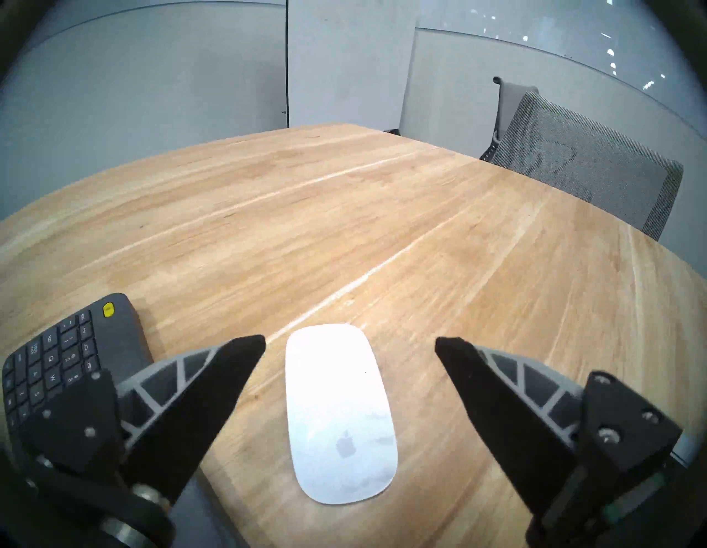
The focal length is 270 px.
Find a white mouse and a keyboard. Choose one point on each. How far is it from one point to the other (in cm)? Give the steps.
White mouse: pixel (340, 421), depth ≈ 14.0 cm
Keyboard: pixel (99, 337), depth ≈ 15.6 cm
Gap in the image plane ≈ 17.0 cm
Depth gap = 15.6 - 14.0 = 1.6 cm
Distance = sqrt(gap in the image plane^2 + depth gap^2) = sqrt(17.0^2 + 1.6^2) = 17.1 cm
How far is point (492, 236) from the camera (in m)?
0.339
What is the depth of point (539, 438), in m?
0.054
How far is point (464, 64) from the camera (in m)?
1.975
